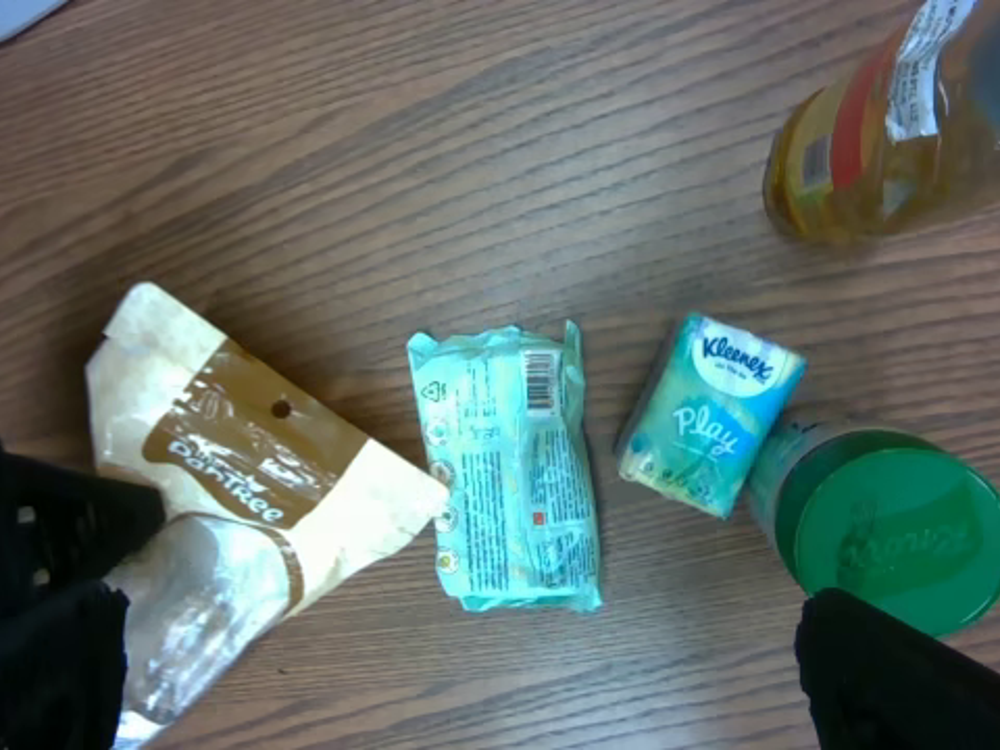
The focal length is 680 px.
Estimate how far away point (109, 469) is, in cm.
29.3
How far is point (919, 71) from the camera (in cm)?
15.8
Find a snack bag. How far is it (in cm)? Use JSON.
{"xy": [296, 501], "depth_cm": 29.2}
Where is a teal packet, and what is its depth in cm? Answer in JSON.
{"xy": [498, 378], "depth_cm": 29.3}
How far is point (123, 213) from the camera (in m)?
0.335
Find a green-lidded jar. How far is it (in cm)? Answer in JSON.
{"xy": [884, 519], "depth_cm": 21.4}
